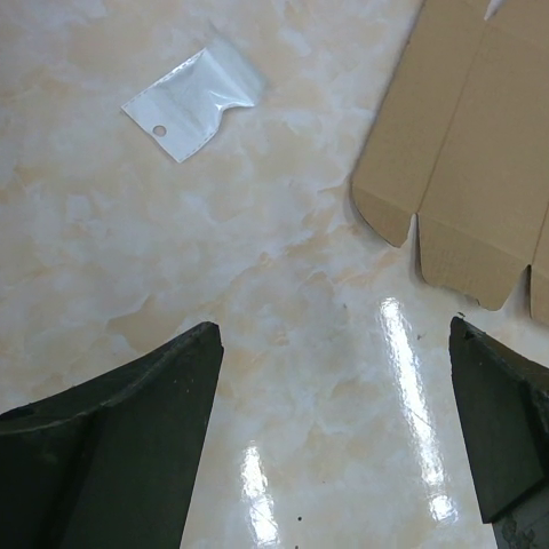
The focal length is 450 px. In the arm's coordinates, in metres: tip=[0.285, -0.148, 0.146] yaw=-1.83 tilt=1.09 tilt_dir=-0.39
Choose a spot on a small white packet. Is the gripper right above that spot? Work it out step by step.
Small white packet: pixel (180, 111)
Where the gripper would land: (282, 348)
Offset right in the image ≈ -0.068 m
Offset up in the image ≈ 0.143 m
Image right, in the arm's axes = (cos(yaw), sin(yaw)) = (cos(-1.83), sin(-1.83)) = (-0.256, -0.967)
Image up, in the arm's axes = (-sin(yaw), cos(yaw)) = (0.967, -0.256)
Move = offset right × image right + offset up × image up = -0.068 × (-0.256, -0.967) + 0.143 × (0.967, -0.256) = (0.156, 0.029) m
New position = tip + move = (0.285, -0.148) + (0.156, 0.029) = (0.441, -0.119) m
Distance to move = √(0.156² + 0.029²) = 0.159 m
Lined up (within 0.02 m)? 0.159 ≥ 0.02, so no
